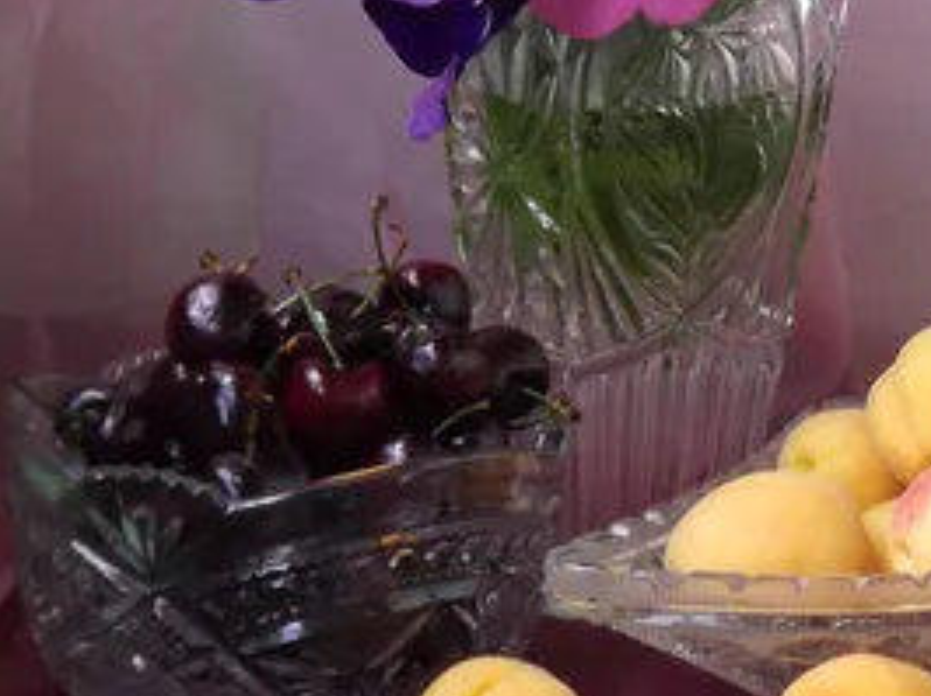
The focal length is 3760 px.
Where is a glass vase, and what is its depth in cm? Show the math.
Position in the image: (652, 222)
Opposite edges: (617, 515), (666, 33)
Size in the image = √((666 - 617)² + (515 - 33)²) = 484 px
Real size ≈ 13.2 cm
Distance = focal length × real size / size in the image = 3760 × 13.2 / 484 = 102.5 cm
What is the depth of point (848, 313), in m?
1.15
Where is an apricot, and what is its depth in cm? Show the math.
Position in the image: (771, 529)
Opposite edges: (666, 540), (859, 526)
Size in the image = √((859 - 666)² + (540 - 526)²) = 194 px
Real size ≈ 4.9 cm
Distance = focal length × real size / size in the image = 3760 × 4.9 / 194 = 95.0 cm
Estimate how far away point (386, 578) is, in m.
0.93
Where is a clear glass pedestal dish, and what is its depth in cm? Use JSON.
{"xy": [883, 613], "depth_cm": 93.1}
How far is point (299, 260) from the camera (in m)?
1.12
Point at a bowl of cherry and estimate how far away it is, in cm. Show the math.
Position in the image: (288, 512)
Opposite edges: (36, 631), (547, 386)
Size in the image = √((547 - 36)² + (631 - 386)²) = 567 px
Real size ≈ 14.1 cm
Distance = focal length × real size / size in the image = 3760 × 14.1 / 567 = 93.5 cm
